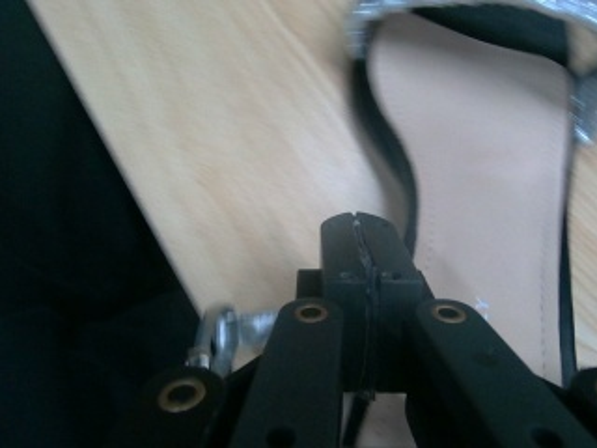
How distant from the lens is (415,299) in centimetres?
7.8

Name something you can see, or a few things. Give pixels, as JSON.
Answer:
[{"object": "buckle", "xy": [215, 342]}]

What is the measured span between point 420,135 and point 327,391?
0.427ft

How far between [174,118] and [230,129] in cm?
2.4

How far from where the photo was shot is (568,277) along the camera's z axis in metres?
0.145

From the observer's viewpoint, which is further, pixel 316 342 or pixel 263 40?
pixel 263 40

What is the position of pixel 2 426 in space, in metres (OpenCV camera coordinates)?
(-0.104, 0.072, 0.148)

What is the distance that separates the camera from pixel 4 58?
0.198 metres

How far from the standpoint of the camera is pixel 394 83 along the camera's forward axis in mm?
168

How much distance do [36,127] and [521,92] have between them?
22.1 cm

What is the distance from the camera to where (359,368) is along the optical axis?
0.078 m

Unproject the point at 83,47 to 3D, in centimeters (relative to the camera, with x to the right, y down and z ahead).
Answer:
(-9.3, -7.6, 17.9)

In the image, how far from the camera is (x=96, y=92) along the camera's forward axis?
0.173 metres

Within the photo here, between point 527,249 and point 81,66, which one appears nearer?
point 527,249

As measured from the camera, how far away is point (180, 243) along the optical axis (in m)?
0.155

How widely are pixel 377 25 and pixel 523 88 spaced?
68 millimetres

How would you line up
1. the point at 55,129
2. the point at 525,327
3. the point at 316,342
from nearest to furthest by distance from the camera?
the point at 316,342, the point at 525,327, the point at 55,129

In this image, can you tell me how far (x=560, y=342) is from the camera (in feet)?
0.456
